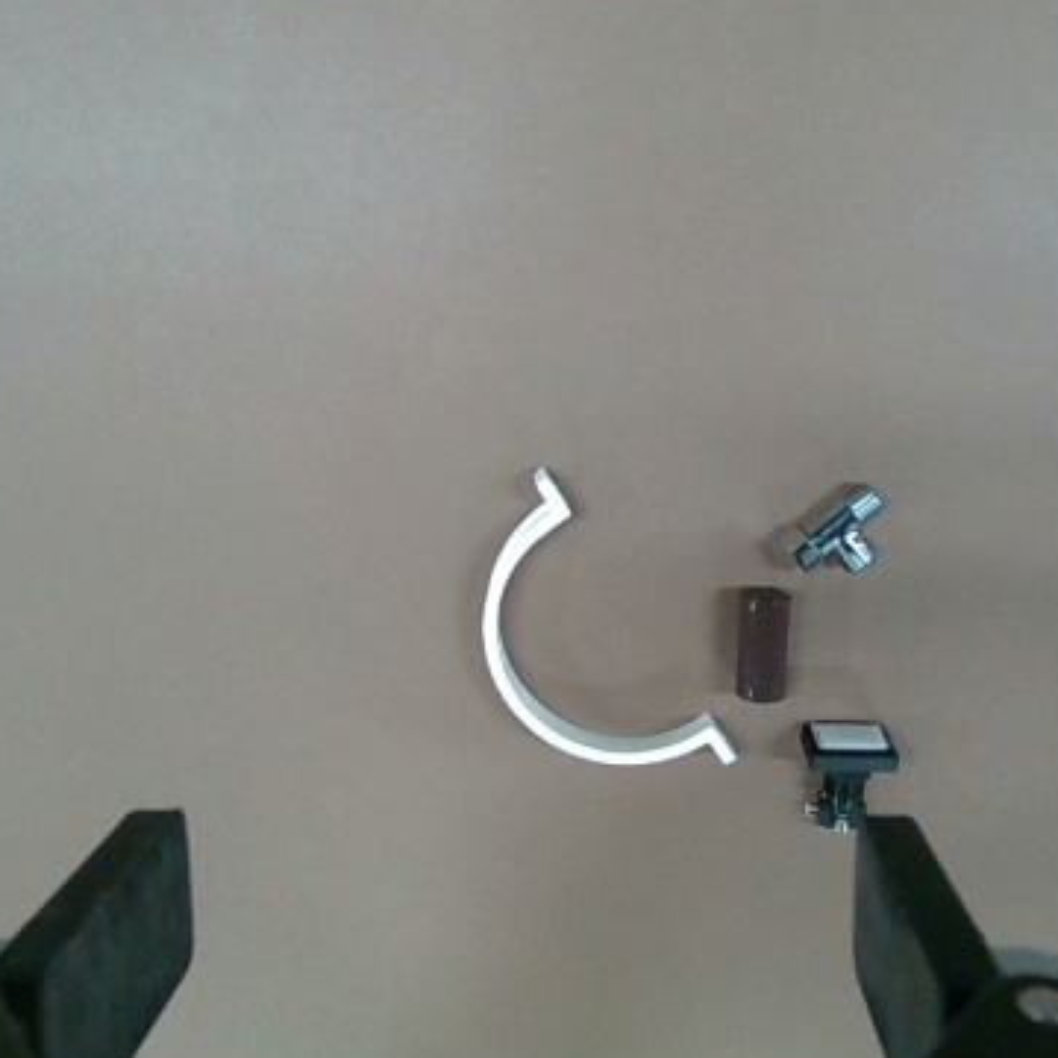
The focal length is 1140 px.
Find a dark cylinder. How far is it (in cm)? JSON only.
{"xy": [765, 606], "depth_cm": 63.7}
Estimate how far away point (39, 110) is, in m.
0.608
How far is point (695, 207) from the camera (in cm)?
62.6
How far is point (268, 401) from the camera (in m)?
0.636
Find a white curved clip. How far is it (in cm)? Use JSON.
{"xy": [562, 733], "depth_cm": 65.6}
